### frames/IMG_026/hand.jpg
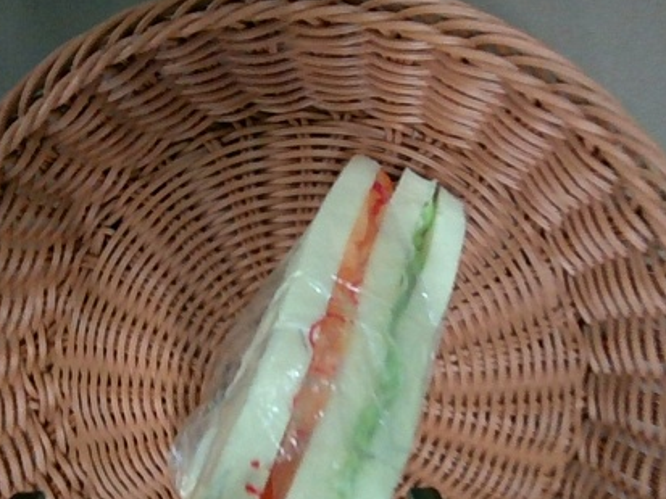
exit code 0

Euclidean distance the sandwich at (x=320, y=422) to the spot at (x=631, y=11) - 19 cm.
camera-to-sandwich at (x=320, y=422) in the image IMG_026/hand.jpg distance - 18 cm.
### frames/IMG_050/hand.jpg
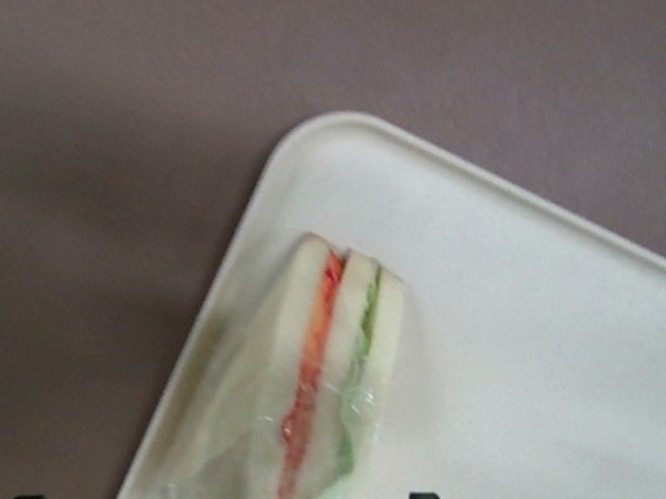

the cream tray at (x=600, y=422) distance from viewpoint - 28 cm.
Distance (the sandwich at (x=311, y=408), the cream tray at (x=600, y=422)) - 14 cm.
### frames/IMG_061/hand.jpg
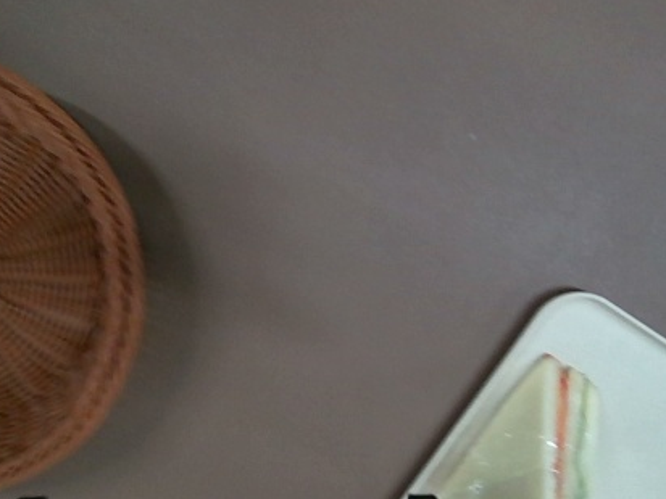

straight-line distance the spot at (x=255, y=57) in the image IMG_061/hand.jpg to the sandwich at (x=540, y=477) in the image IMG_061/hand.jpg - 34 cm.
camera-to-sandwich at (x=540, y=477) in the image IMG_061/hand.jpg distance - 41 cm.
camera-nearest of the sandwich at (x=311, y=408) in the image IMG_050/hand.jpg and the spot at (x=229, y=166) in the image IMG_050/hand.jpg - The sandwich at (x=311, y=408) in the image IMG_050/hand.jpg.
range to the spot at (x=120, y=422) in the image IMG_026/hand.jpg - 26 cm.
